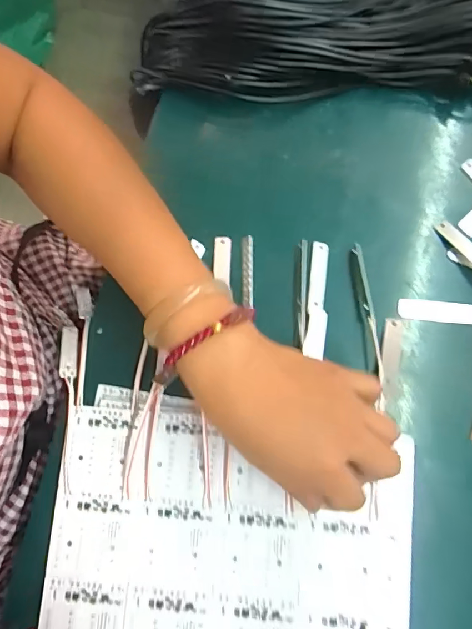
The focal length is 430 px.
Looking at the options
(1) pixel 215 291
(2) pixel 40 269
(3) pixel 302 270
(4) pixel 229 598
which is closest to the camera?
(1) pixel 215 291

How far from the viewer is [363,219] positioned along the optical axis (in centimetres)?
36.3

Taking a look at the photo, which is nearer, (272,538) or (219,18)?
(272,538)

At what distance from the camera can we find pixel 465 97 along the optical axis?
38.0 centimetres

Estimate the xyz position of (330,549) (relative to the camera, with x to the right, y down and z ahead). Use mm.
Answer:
(63, 159, 292)

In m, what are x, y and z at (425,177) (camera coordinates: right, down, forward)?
(0.155, -0.112, 0.365)

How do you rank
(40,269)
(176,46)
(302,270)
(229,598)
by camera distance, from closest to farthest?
(229,598) → (302,270) → (176,46) → (40,269)

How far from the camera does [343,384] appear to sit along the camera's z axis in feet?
0.87

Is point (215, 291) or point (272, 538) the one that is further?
point (272, 538)

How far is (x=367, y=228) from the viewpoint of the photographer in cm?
36.0

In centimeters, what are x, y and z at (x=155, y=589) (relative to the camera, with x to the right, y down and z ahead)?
(-5.4, 18.6, 28.8)

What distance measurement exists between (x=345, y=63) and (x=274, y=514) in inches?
14.25

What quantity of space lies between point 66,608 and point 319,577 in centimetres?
17.1

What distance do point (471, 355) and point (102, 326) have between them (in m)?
0.28

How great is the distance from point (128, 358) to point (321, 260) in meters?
0.17

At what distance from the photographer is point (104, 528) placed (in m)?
0.30

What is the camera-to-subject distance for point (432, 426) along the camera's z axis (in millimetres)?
324

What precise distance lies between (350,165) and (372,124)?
4.3cm

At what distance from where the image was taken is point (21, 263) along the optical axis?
0.43 metres

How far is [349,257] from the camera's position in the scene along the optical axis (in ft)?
1.16

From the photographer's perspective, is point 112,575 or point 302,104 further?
point 302,104

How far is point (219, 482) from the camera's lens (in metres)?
0.30

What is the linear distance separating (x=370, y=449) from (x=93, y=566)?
20.3 centimetres
